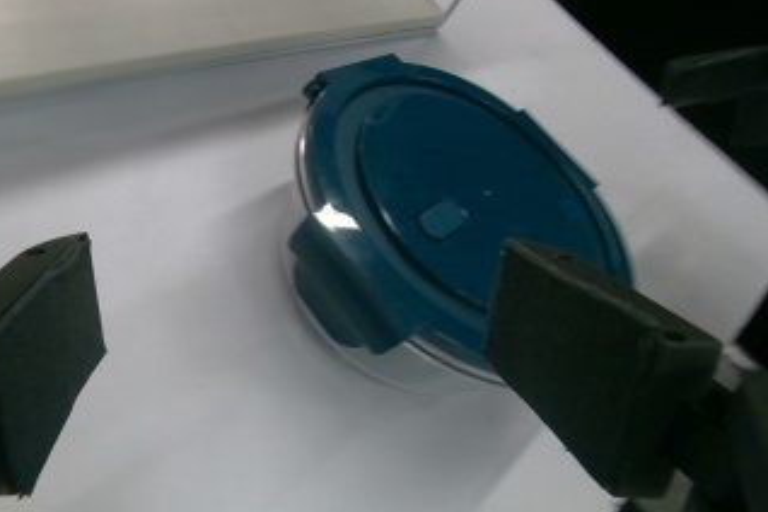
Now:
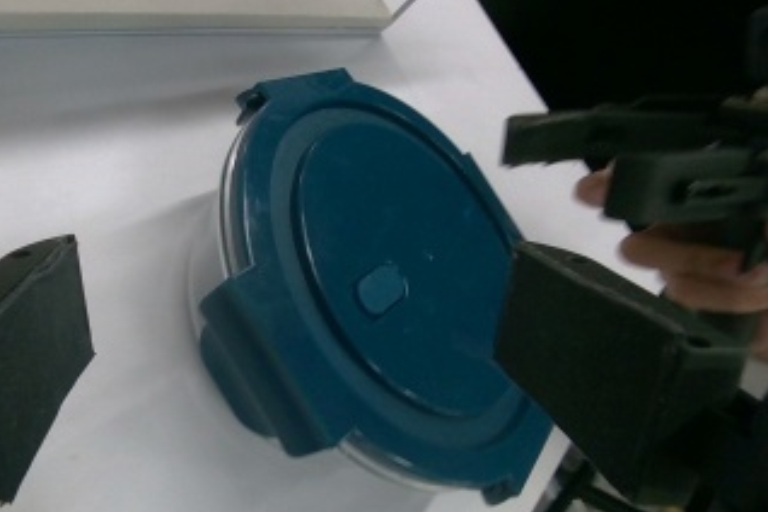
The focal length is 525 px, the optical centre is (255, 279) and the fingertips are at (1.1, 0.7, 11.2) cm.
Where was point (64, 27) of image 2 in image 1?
[161, 67]
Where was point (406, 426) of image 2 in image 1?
[476, 326]
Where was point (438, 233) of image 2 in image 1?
[493, 169]
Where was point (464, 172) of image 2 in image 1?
[519, 125]
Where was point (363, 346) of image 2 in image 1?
[429, 263]
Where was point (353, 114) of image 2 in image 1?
[405, 88]
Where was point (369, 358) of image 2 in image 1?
[436, 272]
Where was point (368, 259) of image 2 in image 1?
[428, 197]
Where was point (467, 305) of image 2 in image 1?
[529, 225]
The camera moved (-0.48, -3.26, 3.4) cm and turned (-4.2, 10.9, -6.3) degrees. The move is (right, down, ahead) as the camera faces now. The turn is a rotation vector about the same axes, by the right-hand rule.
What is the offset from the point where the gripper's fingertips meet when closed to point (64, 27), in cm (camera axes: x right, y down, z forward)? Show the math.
Match in image 1: (161, 67)
Lens distortion: small
Without the rotation = (161, 67) rotated by (4.2, -10.9, 6.3) degrees = (77, -7)
Shift in y = -7 - 27 = -34 px
Pixels from centre = -7 - 279 = -286 px
Depth = (focal length * move down - pixels from centre * move ahead) / shift = (525 * (-3.26) - (-286) * 3.4) / (-34) = (-1711.5 - (-972.4)) / (-34) = -739.1 / (-34) = 21.7 cm
Right of the camera = (x - centre x) * depth / focal length = (64 - 255) * 21.7 / 525 = -7.9 cm
Down from the camera = (y - centre y) * depth / focal length = (27 - 279) * 21.7 / 525 = -10.4 cm
Offset = (right, down, depth) - fingertips = (-7.9, -10.4, 21.7) - (1.1, 0.7, 11.2) = (-9.0, -11.1, 10.5) cm
Between the fingers? no
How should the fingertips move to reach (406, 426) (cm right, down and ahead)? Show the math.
Match in image 1: (476, 326)
Lens distortion: small
Without the rotation = (476, 326) rotated by (4.2, -10.9, 6.3) degrees = (361, 303)
Shift in y = 303 - 426 = -123 px
Pixels from centre = 303 - 279 = 24 px
Depth = (focal length * move down - pixels from centre * move ahead) / shift = (525 * (-3.26) - 24 * 3.4) / (-123) = (-1711.5 - 81.6) / (-123) = -1793.1 / (-123) = 14.6 cm
Right of the camera = (x - centre x) * depth / focal length = (406 - 255) * 14.6 / 525 = 4.2 cm
Down from the camera = (y - centre y) * depth / focal length = (426 - 279) * 14.6 / 525 = 4.1 cm
Offset = (right, down, depth) - fingertips = (4.2, 4.1, 14.6) - (1.1, 0.7, 11.2) = (3.1, 3.4, 3.4) cm
Between the fingers? no
